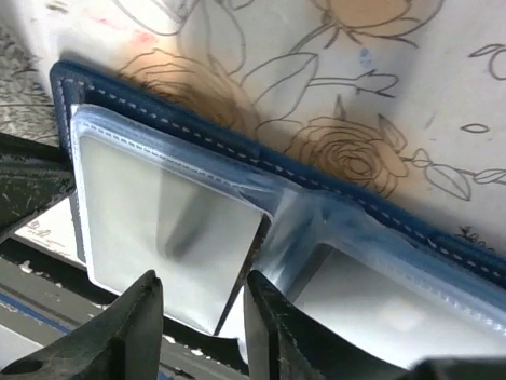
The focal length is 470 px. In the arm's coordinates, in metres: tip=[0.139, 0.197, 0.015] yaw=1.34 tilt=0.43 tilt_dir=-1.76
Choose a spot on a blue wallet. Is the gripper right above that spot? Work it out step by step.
Blue wallet: pixel (84, 85)
Where the gripper would land: (204, 274)
Gap right in the image: about -0.038 m
Gap up in the image: about 0.056 m
Image right, in the arm's axes = (cos(yaw), sin(yaw)) = (cos(1.34), sin(1.34)) = (0.229, 0.973)
Image up, in the arm's axes = (-sin(yaw), cos(yaw)) = (-0.973, 0.229)
Move = gap right * image right + gap up * image up = -0.038 * (0.229, 0.973) + 0.056 * (-0.973, 0.229) = (-0.063, -0.024) m
New position = tip + move = (0.139, 0.197) + (-0.063, -0.024) = (0.076, 0.173) m
Distance to move = sqrt((-0.063)^2 + (-0.024)^2) = 0.067 m
Lined up (within 0.02 m)? 0.067 >= 0.02, so no
